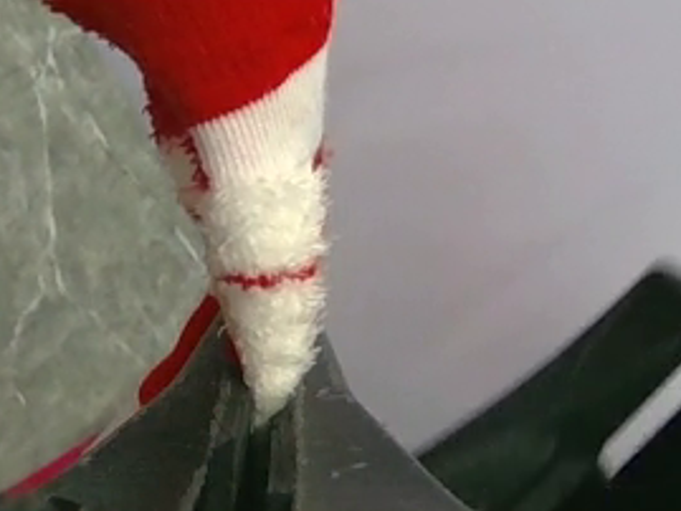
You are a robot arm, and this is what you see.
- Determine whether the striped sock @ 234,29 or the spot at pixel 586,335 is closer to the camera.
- the striped sock @ 234,29
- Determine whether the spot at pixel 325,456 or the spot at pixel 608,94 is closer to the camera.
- the spot at pixel 325,456
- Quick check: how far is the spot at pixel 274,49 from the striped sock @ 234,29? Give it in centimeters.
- 0.5 centimetres
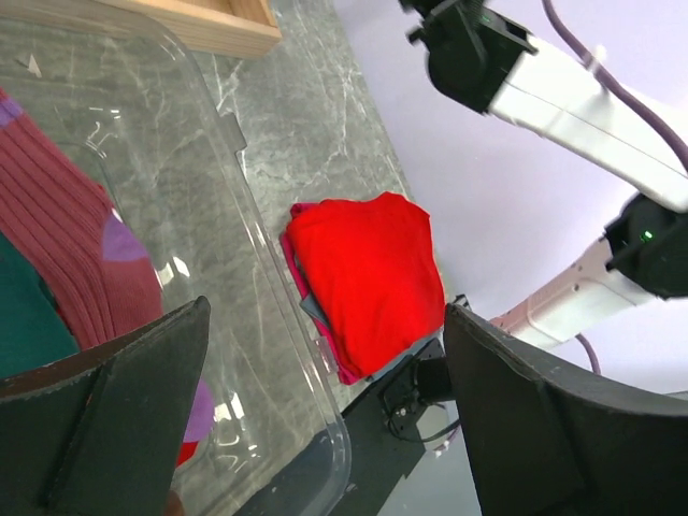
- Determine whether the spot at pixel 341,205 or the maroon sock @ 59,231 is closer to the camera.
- the maroon sock @ 59,231
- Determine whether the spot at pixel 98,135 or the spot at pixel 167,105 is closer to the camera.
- the spot at pixel 98,135
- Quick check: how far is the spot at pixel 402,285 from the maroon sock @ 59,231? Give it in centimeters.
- 42.7 centimetres
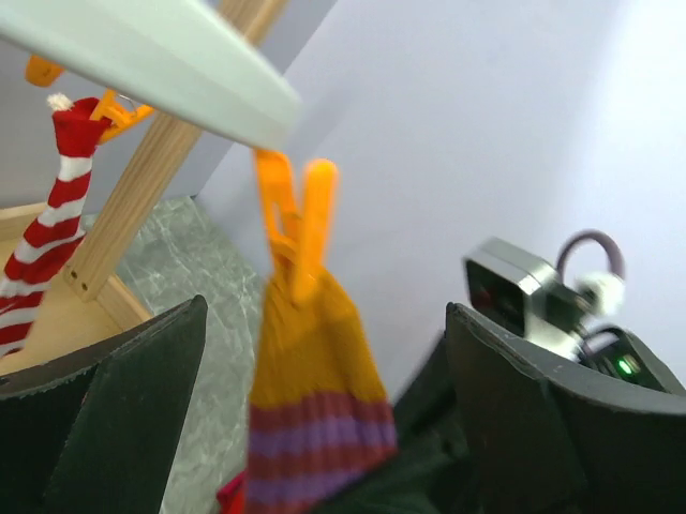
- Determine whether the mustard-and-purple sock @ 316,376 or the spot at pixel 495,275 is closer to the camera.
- the mustard-and-purple sock @ 316,376
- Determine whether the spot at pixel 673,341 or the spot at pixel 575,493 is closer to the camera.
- the spot at pixel 575,493
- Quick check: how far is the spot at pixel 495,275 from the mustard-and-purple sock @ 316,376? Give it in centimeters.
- 10.2 centimetres
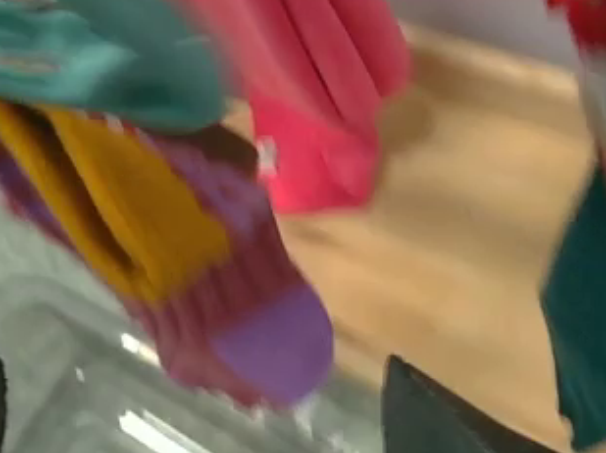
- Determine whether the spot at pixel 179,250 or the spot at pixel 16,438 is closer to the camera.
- the spot at pixel 179,250
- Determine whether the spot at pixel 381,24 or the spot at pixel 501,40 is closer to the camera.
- the spot at pixel 381,24
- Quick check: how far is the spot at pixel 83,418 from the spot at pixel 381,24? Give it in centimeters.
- 33.2 centimetres
